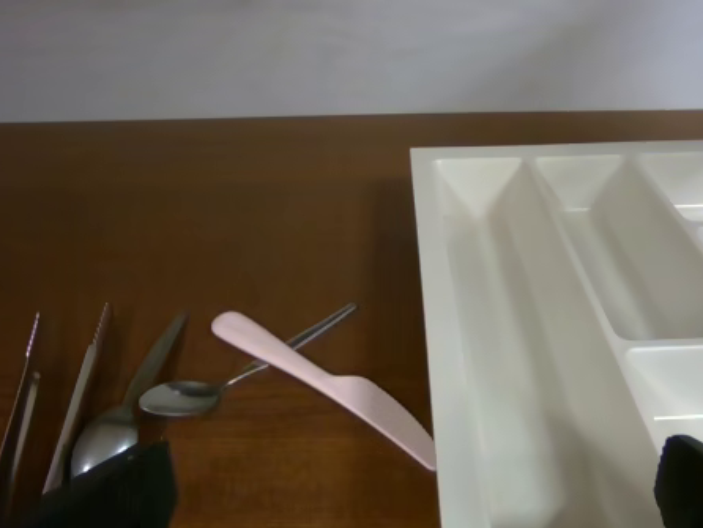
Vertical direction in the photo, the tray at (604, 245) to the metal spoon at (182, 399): down.
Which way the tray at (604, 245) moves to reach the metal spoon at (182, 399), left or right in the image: left.
